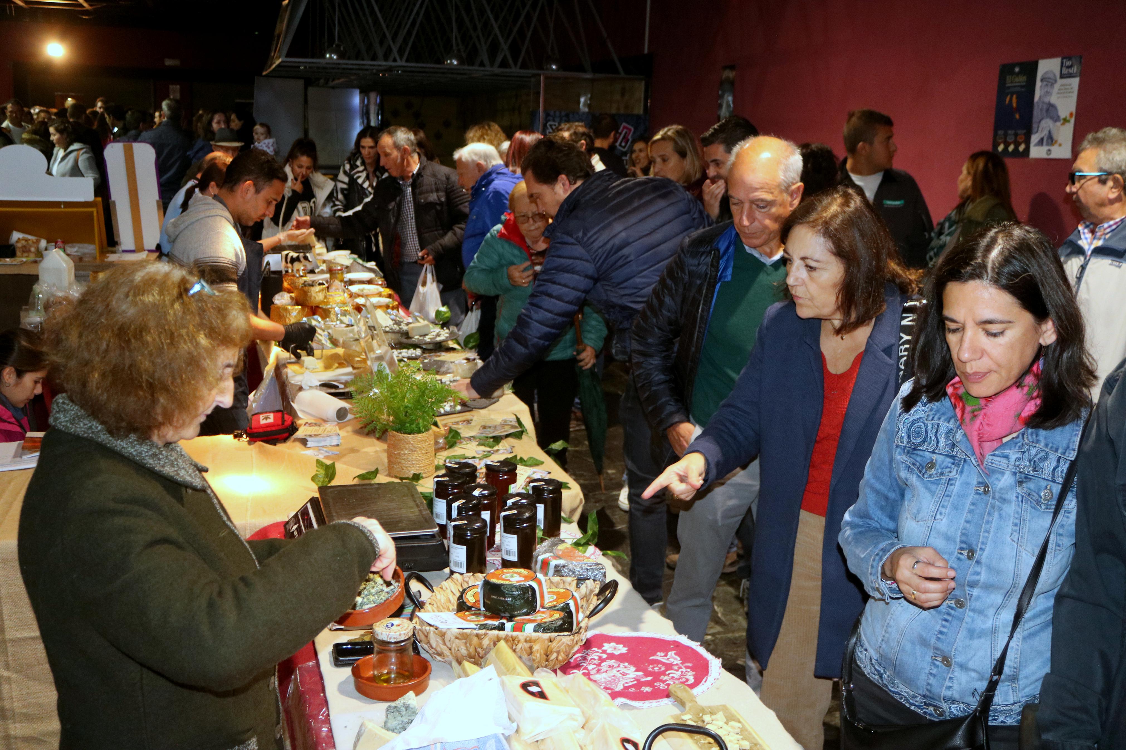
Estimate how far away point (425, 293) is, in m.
4.930
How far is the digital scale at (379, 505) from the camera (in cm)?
190.3
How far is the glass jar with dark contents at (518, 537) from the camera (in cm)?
181.7
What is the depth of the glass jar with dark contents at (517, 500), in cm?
195.1
